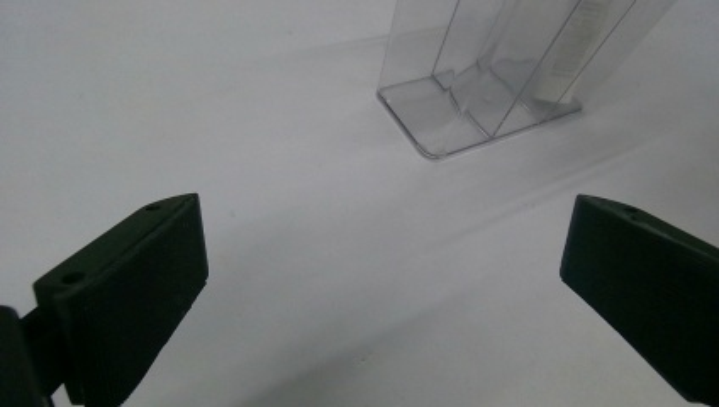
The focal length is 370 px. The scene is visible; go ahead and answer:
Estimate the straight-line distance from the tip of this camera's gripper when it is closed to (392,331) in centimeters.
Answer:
5.4

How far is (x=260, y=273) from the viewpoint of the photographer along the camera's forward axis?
5.64 inches

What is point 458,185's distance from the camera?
0.18 meters

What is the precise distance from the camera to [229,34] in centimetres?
22.5

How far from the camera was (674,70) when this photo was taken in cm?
28.6

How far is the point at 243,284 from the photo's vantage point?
140mm

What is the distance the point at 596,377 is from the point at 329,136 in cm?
15.5

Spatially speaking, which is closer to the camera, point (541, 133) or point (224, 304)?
point (224, 304)

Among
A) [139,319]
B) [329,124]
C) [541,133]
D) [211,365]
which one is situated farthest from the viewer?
[541,133]

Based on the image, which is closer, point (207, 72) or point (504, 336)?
point (504, 336)

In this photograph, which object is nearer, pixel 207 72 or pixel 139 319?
pixel 139 319

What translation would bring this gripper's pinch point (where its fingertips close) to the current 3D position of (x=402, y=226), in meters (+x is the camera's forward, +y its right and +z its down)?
(0.054, 0.009, 0.008)

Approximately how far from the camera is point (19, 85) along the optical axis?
0.585 ft

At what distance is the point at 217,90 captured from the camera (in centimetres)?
19.7

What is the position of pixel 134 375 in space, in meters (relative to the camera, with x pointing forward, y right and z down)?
(0.069, -0.042, 0.032)

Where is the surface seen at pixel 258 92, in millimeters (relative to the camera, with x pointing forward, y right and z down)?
(200, -55, -61)

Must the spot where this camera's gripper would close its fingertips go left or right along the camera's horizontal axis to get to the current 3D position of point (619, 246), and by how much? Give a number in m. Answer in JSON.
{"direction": "right", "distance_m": 0.044}

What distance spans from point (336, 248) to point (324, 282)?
16mm

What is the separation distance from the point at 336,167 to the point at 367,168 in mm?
15

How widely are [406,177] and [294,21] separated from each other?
0.464 feet

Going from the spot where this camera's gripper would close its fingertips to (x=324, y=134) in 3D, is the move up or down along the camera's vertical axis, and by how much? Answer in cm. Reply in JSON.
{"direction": "up", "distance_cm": 3.8}

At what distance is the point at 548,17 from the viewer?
0.14 metres

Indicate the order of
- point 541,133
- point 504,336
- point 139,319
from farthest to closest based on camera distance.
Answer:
point 541,133
point 504,336
point 139,319

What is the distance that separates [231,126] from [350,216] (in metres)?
0.08

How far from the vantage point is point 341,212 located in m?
0.17

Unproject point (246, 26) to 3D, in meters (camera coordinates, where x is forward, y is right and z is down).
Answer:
(0.233, -0.072, -0.113)

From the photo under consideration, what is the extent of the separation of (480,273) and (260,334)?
3.67 inches
